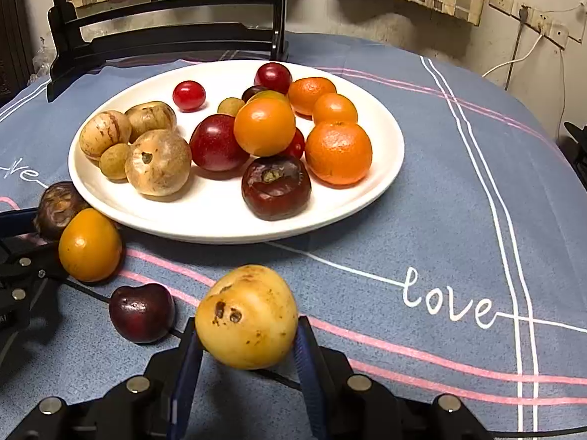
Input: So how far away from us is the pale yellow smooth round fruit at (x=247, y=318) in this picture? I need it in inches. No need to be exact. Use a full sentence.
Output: The pale yellow smooth round fruit at (x=247, y=318) sits 4 in from the camera.
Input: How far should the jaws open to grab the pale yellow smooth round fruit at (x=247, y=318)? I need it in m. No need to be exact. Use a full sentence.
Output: For the pale yellow smooth round fruit at (x=247, y=318), the width is 0.04 m.
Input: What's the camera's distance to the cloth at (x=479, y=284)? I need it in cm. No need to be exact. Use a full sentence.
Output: In camera coordinates, the cloth at (x=479, y=284) has a depth of 15 cm.
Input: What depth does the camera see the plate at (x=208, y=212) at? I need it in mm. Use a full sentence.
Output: The plate at (x=208, y=212) appears at a camera distance of 187 mm.
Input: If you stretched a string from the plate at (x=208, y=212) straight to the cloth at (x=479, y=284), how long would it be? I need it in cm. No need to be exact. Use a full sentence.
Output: The segment joining the plate at (x=208, y=212) and the cloth at (x=479, y=284) has a length of 18 cm.
